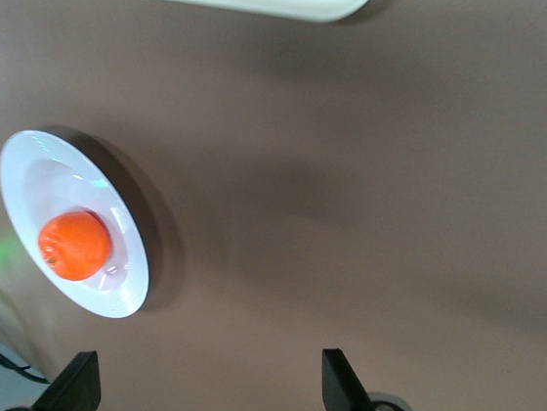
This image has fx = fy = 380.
the orange distance (gripper tips): 267 millimetres
gripper-frame vertical shift to the plate seen at (49, 179): Up: 72 millimetres
the plate seen at (49, 179) offset from the fingertips along pointing direction: 260 millimetres
lateral move to align with the plate seen at (49, 179): Left: 192 millimetres
